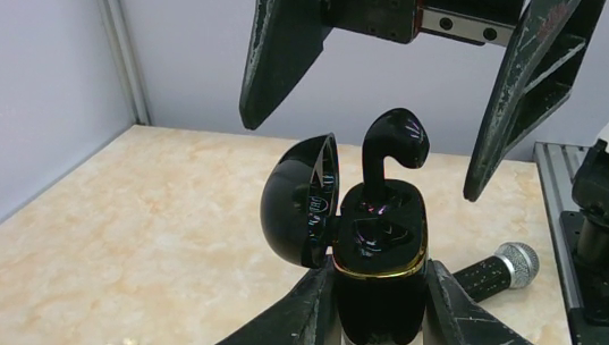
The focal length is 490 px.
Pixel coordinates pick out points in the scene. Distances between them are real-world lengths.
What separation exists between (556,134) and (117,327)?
0.708m

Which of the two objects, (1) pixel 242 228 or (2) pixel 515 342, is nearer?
(2) pixel 515 342

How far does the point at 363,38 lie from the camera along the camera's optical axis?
0.806 meters

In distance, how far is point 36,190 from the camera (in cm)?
77.8

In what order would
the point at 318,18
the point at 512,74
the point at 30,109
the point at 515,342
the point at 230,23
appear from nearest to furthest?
the point at 515,342, the point at 512,74, the point at 318,18, the point at 30,109, the point at 230,23

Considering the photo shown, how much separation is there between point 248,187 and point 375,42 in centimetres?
31.2

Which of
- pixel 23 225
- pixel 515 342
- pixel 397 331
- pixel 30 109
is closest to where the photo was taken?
pixel 515 342

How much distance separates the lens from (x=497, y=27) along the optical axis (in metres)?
0.202

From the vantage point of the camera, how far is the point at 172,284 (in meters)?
0.568

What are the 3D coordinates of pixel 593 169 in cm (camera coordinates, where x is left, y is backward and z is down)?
(-29.7, -46.6, -0.4)

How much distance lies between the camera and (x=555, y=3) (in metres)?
0.144

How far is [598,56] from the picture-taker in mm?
711

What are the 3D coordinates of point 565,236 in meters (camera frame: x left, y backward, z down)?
(-0.328, -0.573, 0.080)

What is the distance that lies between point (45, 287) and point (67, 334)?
0.280 ft

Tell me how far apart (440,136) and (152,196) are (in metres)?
0.478

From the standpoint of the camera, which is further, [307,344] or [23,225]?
[23,225]

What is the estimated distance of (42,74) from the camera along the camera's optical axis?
78.8 cm

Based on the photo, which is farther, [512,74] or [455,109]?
[455,109]

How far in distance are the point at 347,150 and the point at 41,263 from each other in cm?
45.5

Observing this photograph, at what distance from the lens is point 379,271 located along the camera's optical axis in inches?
4.26

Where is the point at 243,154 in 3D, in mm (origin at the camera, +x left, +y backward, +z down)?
(96, -824, -27)

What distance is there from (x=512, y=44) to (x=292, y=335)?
116 millimetres

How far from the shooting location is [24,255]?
63.2 centimetres
